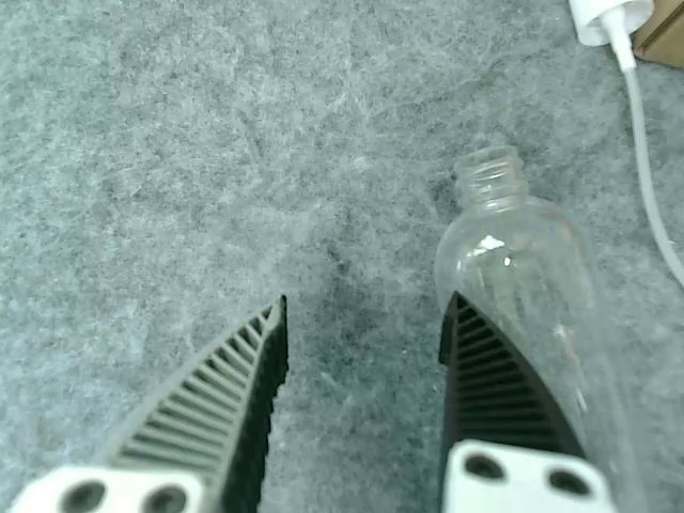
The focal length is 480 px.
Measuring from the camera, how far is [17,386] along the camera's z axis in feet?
0.518

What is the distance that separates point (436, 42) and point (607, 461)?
14.8cm

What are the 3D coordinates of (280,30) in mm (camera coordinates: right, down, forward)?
(-22, -84, 176)

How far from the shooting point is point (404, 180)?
0.541 ft

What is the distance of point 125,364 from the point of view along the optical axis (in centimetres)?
15.8

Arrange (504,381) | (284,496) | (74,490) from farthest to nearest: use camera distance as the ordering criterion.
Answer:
1. (284,496)
2. (504,381)
3. (74,490)

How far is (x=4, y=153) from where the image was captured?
0.172m

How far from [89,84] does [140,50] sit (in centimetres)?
2.2

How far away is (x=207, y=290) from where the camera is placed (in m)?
0.162

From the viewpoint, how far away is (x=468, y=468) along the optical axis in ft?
0.273

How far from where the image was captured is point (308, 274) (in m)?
0.161

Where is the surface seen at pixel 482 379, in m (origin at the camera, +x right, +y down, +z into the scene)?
(0.032, 0.027, 0.110)

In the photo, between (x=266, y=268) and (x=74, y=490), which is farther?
(x=266, y=268)

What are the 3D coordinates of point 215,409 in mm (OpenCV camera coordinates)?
(-24, 28, 90)

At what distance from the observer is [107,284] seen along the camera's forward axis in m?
0.163

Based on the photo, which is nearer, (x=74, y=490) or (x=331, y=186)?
(x=74, y=490)

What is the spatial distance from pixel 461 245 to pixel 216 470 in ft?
0.342

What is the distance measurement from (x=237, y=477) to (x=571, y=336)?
110 mm

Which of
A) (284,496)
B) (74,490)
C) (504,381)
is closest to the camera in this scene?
(74,490)

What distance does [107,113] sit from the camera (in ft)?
0.570

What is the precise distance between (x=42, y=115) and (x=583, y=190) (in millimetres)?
191

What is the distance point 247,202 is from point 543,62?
11.5 cm
